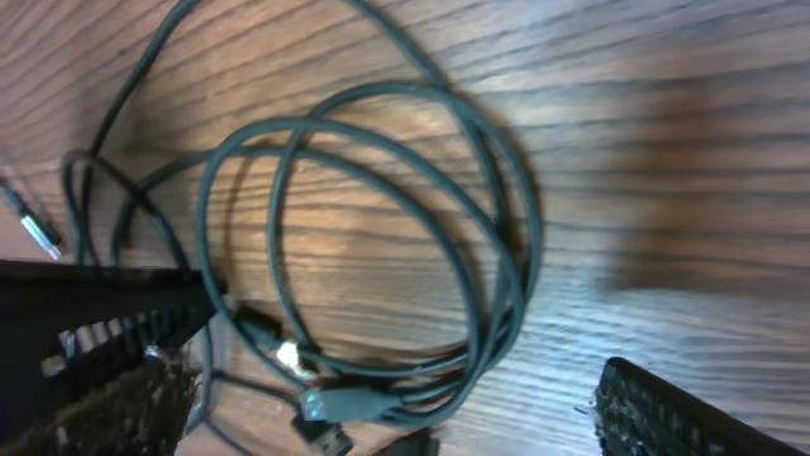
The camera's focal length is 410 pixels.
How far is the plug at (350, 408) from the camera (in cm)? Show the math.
True span ≈ 1.3 cm
Opposite edges: (350, 388), (351, 421)
Apparent span = sqrt((351 - 350)^2 + (421 - 388)^2) = 33 px
Depth = focal length * true span / apparent span = 410 * 1.3 / 33 = 16.2 cm
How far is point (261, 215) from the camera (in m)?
0.162
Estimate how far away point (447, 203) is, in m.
0.126
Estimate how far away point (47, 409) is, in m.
0.133
